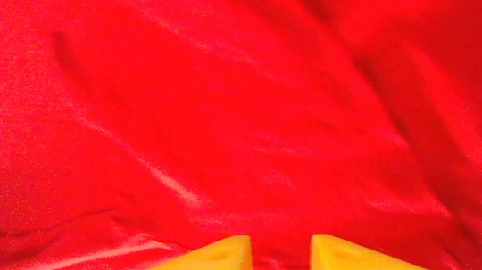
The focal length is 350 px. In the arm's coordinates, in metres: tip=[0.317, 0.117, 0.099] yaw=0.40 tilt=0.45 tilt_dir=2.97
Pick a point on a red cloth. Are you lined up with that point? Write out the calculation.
Red cloth: pixel (276, 75)
Going straight down, the gripper lands at: (346, 156)
Error right in the picture ≈ -0.036 m
Error up in the picture ≈ 0.039 m
Picture right, in the arm's axes = (cos(yaw), sin(yaw)) = (cos(0.40), sin(0.40)) = (0.921, 0.389)
Picture up, in the arm's axes = (-sin(yaw), cos(yaw)) = (-0.389, 0.921)
Move = error right · picture right + error up · picture up = -0.036 · (0.921, 0.389) + 0.039 · (-0.389, 0.921) = (-0.048, 0.022) m
New position = tip + move = (0.317, 0.117) + (-0.048, 0.022) = (0.269, 0.139) m
Distance to move = √((-0.048)² + 0.022²) = 0.053 m
Lined up (within 0.02 m)? 0.053 ≥ 0.02, so no
